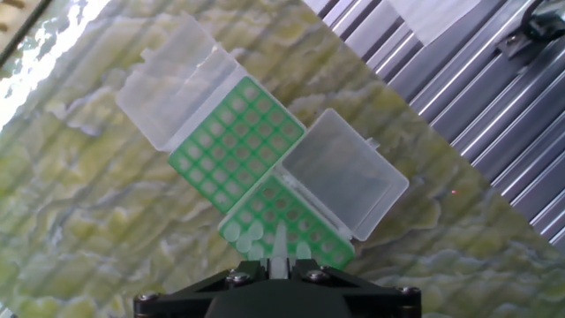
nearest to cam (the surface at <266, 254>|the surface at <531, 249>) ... surface at <266, 254>
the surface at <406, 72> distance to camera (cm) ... 52.8
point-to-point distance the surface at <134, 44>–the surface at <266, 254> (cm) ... 32.5
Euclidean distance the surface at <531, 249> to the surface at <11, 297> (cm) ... 74.4
